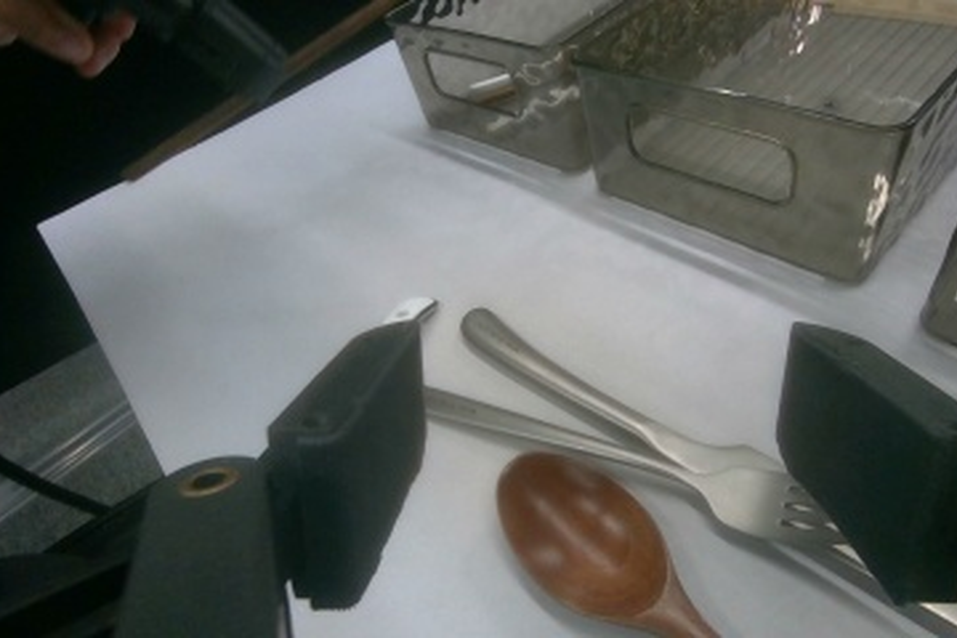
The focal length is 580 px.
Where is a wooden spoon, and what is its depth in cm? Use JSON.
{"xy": [586, 530], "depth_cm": 17.8}
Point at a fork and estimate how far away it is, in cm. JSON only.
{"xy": [732, 485], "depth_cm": 19.7}
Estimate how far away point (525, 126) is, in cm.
34.2
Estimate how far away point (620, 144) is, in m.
0.29
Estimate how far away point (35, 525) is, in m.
1.07
